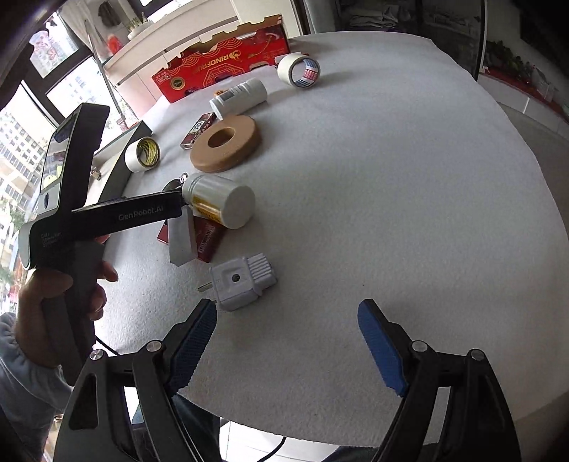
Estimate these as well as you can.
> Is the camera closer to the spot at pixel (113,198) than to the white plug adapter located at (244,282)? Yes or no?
No
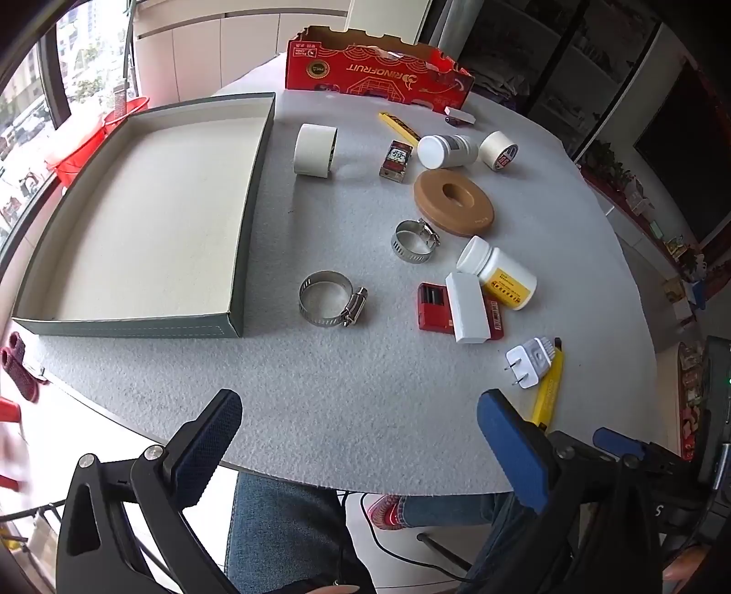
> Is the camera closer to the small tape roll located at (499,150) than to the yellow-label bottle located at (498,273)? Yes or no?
No
